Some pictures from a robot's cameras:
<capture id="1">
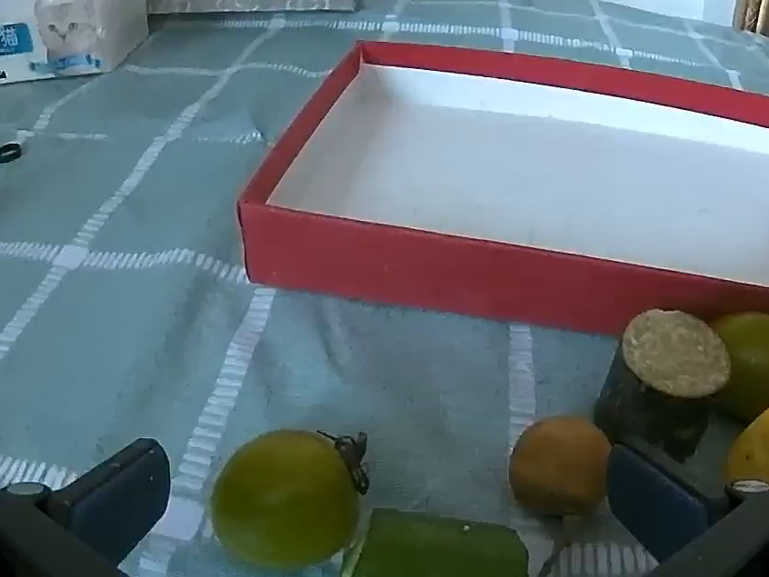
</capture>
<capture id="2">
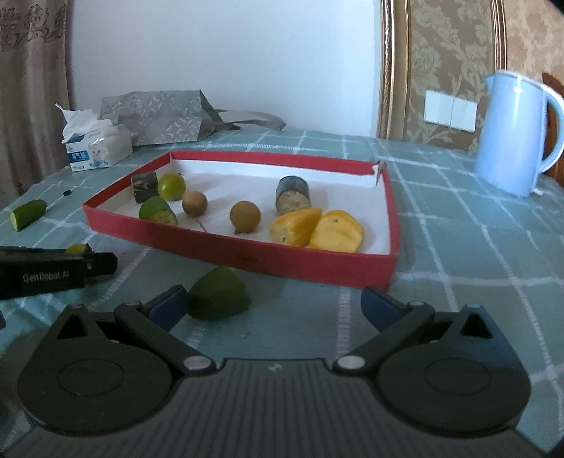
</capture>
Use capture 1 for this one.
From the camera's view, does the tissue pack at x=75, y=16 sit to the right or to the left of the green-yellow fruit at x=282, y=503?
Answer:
Left
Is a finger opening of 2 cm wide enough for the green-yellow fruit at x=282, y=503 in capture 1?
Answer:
Nope
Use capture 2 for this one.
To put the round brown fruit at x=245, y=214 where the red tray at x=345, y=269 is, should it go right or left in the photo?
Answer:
Right
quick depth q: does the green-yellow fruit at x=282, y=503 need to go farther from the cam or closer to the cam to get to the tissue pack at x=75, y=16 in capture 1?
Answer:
Farther
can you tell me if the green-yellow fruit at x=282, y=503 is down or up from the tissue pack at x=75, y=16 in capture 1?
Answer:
Down
